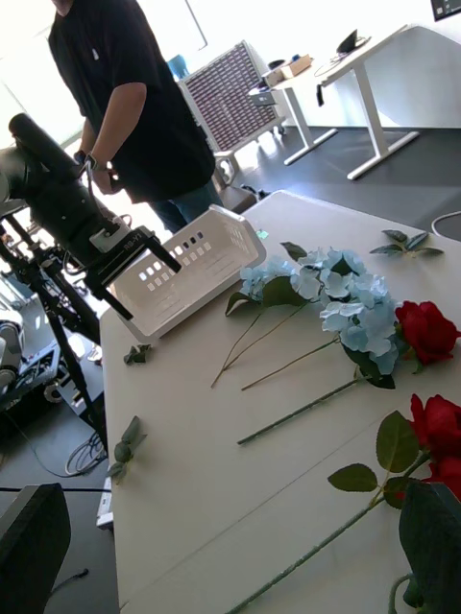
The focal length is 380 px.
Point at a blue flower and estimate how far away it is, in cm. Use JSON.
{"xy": [307, 284], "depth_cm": 61.6}
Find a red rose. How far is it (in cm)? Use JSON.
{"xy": [424, 329], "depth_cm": 47.7}
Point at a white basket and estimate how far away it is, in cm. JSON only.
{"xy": [211, 252], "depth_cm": 109.6}
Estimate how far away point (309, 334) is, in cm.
66.3
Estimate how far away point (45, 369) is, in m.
2.597
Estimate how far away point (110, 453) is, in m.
0.701
